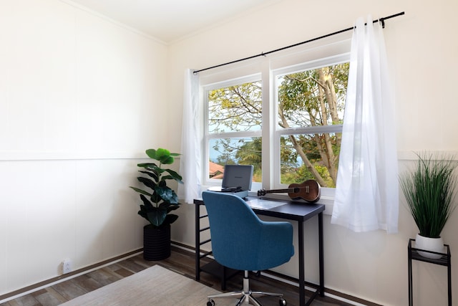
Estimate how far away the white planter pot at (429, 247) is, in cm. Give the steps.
Endpoints: (414, 246), (444, 246)
Actual size ~ 18.4 cm
Size in pixels = 444 - 414 = 30 px
Focal length ~ 250 px
Distance from the camera = focal length * actual size / size in pixels = 250 * 18.4 / 30 = 153.3 cm
